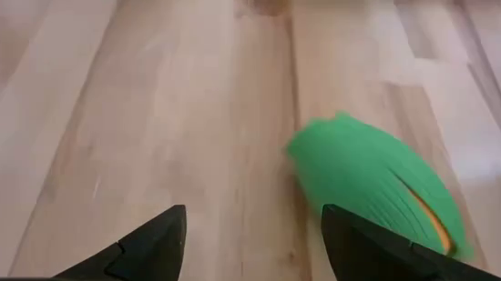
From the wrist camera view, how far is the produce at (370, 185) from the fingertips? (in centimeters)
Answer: 5.4 cm
